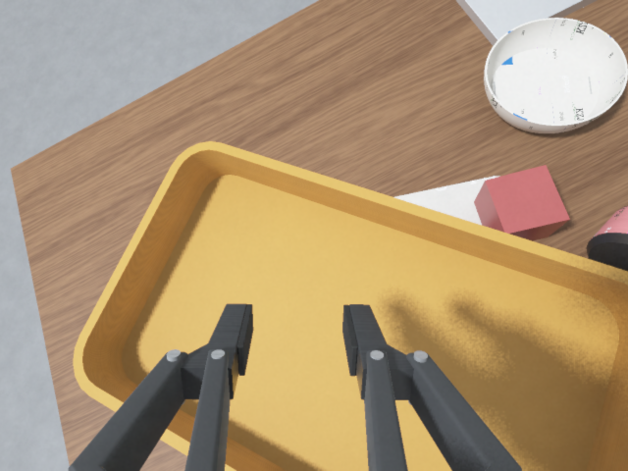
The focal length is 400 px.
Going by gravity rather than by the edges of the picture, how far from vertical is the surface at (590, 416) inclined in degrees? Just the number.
90
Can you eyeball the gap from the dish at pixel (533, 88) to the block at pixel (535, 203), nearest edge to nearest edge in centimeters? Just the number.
4.2
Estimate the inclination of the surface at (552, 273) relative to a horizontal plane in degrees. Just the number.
90
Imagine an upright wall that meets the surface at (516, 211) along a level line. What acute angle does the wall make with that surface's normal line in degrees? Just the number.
0
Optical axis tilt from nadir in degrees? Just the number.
20
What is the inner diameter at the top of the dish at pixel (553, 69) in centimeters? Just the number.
10.1
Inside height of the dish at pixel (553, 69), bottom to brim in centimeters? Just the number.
2.5
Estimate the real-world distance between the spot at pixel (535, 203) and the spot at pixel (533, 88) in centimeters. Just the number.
13.0
